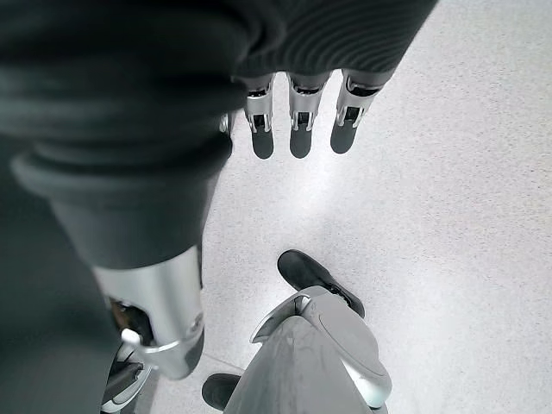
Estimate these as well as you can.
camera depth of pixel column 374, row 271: 50.1 cm
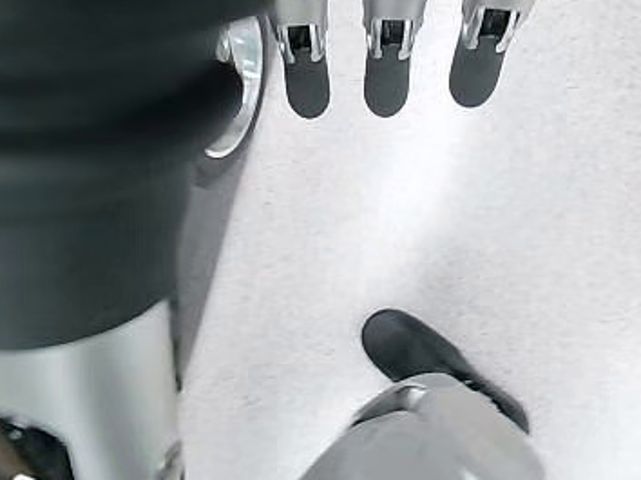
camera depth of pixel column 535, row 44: 56.3 cm
